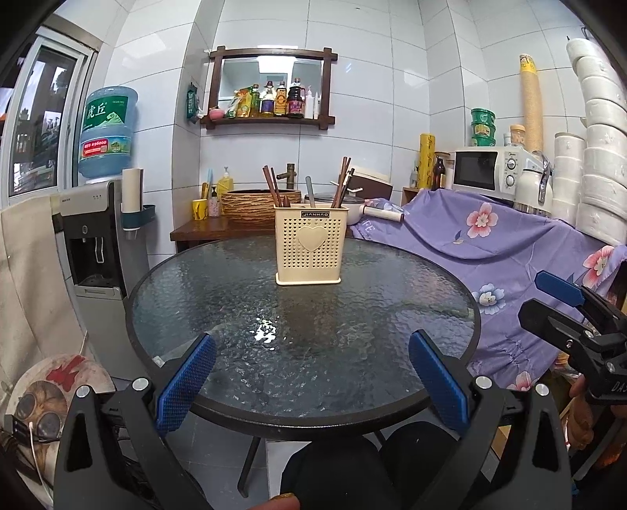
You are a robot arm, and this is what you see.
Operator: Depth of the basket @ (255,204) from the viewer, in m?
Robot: 0.957
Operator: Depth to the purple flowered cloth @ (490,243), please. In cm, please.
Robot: 72.5
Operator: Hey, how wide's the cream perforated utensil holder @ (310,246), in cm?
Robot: 13.1
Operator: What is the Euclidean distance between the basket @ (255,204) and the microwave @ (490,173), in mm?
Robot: 1074
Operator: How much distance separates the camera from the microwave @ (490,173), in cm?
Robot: 82.4
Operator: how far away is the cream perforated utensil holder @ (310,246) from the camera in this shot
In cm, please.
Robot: 46.4
